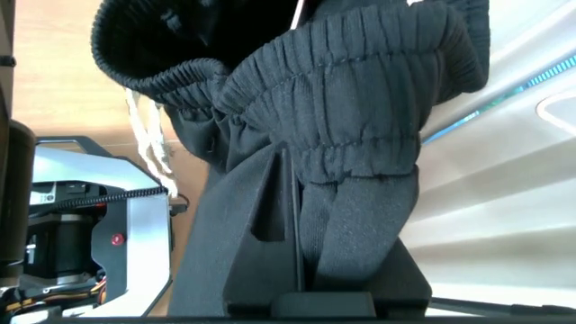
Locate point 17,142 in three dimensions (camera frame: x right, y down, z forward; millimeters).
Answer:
(-294, -22, 312)

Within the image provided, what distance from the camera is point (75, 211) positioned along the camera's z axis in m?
0.750

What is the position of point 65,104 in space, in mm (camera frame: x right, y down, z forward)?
(-778, -203, 1006)

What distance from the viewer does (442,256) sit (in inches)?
32.77

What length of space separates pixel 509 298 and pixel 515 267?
6.5cm

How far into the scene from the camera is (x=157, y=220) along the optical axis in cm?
76.9

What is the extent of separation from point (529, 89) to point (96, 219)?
104.4cm

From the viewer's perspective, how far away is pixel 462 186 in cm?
74.7

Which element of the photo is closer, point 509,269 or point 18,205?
point 18,205

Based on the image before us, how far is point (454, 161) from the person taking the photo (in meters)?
0.747

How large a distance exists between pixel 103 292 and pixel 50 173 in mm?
327

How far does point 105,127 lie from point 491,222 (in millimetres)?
1225

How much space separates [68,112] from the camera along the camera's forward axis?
100.3 cm

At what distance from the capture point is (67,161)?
736mm

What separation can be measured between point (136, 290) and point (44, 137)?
18.91 inches

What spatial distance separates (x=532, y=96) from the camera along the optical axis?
54.7 cm

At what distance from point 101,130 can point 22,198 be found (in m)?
0.815

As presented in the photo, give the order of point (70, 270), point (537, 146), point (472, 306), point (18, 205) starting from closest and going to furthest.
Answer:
1. point (18, 205)
2. point (472, 306)
3. point (537, 146)
4. point (70, 270)

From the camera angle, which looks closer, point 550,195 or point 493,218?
point 550,195

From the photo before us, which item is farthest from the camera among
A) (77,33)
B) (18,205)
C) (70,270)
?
(77,33)

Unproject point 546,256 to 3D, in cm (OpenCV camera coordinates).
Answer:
(52.2, 18.7, 56.6)

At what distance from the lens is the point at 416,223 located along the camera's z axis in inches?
34.62
